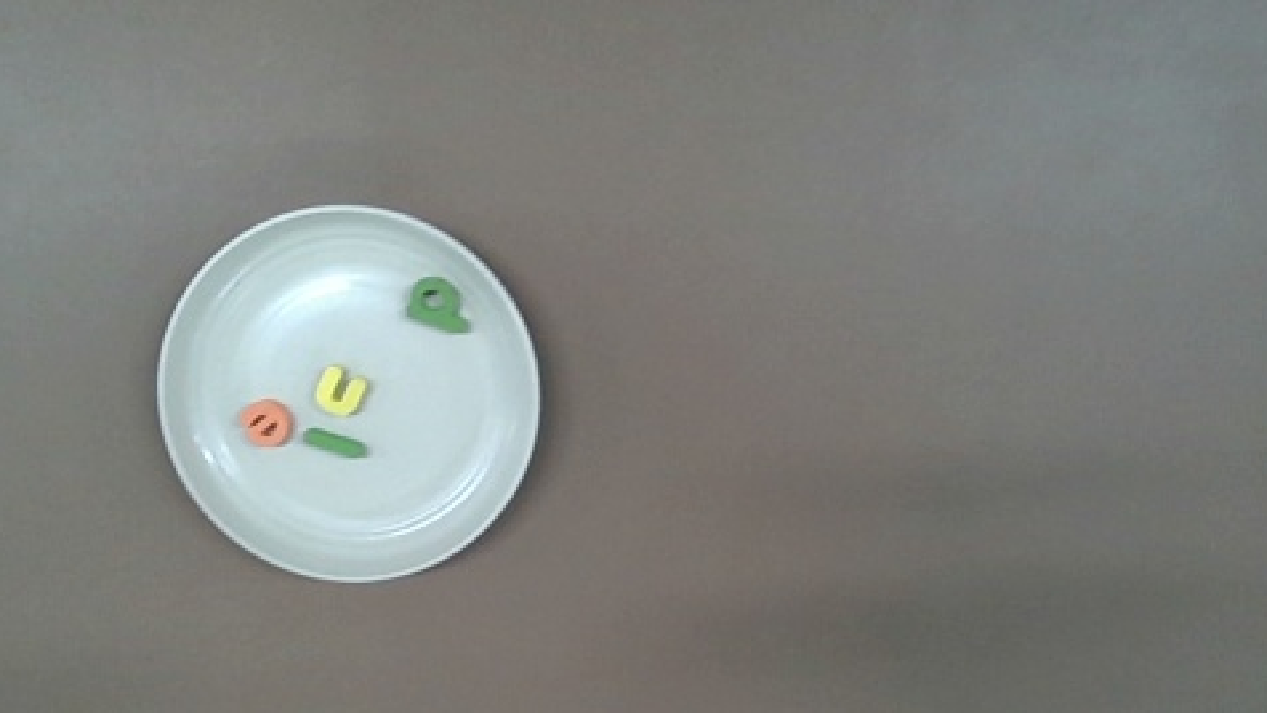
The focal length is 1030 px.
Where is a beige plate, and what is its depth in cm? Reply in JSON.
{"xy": [384, 498], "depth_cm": 57.3}
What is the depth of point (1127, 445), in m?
0.579
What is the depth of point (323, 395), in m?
0.553
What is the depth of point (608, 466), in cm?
57.5
